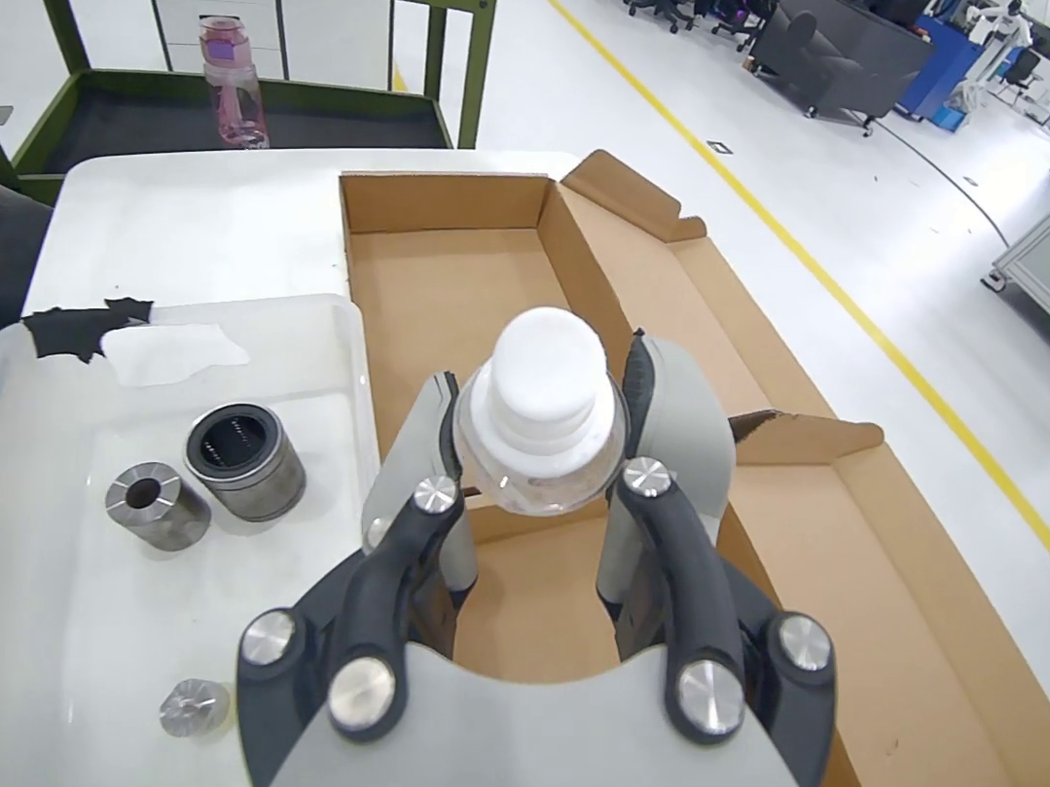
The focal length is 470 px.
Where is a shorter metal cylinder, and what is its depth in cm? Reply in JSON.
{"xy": [151, 502], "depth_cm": 26.7}
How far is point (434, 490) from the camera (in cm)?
8.9
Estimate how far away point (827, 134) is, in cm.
302.0
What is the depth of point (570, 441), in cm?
9.0
